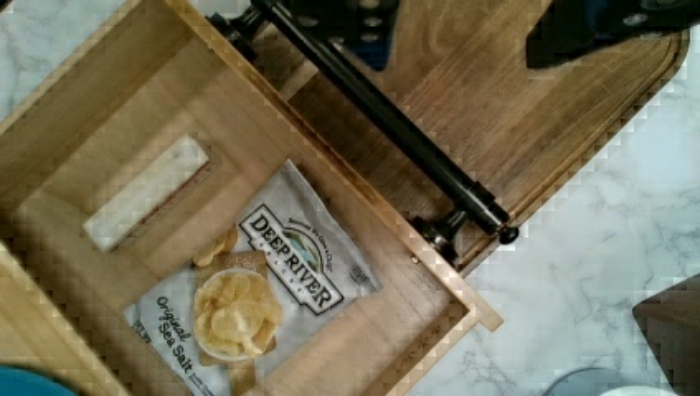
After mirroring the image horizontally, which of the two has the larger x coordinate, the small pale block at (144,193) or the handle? the small pale block
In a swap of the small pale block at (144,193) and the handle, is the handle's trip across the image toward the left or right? left
